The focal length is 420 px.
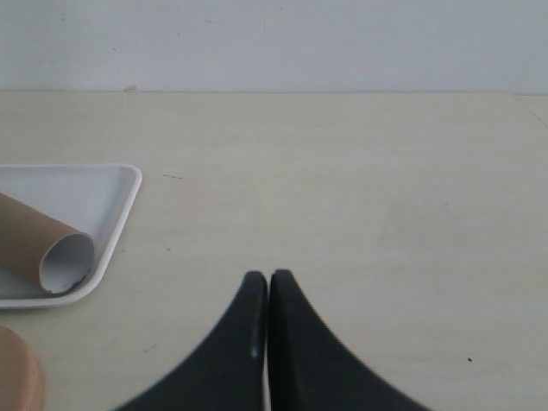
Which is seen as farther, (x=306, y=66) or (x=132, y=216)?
(x=306, y=66)

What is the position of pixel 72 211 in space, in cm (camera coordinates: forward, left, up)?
(42.3, 19.9, -0.5)

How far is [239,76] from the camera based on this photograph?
2.111 feet

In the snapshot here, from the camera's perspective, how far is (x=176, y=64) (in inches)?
25.06

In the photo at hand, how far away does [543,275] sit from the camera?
1.164ft

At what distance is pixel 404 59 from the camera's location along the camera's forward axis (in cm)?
61.8

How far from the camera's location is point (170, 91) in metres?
0.665

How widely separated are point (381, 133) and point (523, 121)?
19.6 centimetres

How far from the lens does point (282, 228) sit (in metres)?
0.402

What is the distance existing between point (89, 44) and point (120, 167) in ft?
0.866

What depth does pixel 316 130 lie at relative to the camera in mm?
558

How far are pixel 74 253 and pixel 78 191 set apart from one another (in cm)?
11.2

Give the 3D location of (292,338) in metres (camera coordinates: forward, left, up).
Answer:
(0.083, -0.003, -0.025)

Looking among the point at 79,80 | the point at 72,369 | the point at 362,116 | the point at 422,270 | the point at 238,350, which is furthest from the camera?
the point at 79,80

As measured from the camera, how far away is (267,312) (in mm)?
97

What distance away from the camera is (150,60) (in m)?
0.634

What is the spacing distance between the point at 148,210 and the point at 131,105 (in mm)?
263

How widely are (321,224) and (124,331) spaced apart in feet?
0.637

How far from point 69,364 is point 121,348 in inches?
1.33

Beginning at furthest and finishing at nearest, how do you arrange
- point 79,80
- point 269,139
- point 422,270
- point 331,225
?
1. point 79,80
2. point 269,139
3. point 331,225
4. point 422,270

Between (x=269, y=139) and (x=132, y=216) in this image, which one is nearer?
(x=132, y=216)

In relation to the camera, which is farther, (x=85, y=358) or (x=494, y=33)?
(x=494, y=33)

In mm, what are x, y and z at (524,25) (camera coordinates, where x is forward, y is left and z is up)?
(581, -344, 248)
